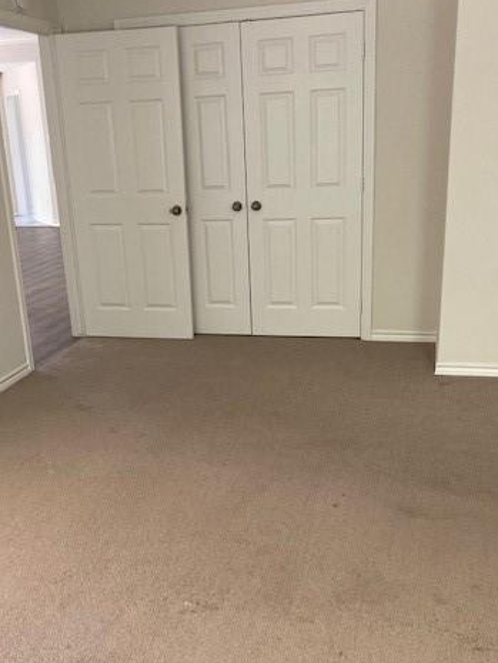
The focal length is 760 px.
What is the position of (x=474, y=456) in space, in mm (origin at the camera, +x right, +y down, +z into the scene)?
(975, 544, 3276)

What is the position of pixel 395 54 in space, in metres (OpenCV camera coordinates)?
(0.87, -1.65, 4.63)

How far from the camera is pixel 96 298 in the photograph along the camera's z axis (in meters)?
5.36

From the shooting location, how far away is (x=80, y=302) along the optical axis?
5397 mm

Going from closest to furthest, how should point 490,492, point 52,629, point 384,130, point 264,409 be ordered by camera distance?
point 52,629
point 490,492
point 264,409
point 384,130

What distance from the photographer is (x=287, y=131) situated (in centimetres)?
488

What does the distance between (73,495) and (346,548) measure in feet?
3.73

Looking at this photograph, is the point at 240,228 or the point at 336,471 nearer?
the point at 336,471

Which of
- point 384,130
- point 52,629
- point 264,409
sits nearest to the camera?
point 52,629

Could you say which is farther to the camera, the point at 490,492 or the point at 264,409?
the point at 264,409

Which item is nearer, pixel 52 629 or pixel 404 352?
pixel 52 629

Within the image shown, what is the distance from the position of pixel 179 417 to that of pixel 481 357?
172cm

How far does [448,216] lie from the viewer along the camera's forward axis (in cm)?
407

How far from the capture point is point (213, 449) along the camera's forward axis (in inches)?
134

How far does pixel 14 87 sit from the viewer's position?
38.7ft

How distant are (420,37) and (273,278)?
1708 mm

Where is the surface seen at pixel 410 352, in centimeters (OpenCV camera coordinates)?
(101, 14, 478)

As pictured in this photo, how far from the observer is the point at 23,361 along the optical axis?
4.60 metres

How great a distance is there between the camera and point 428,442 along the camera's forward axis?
3428mm

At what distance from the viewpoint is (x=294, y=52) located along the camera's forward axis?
4.75 meters

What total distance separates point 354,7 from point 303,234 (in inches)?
54.0

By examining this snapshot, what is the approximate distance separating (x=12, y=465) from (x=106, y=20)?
3.08 meters

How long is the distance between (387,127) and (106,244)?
201 cm
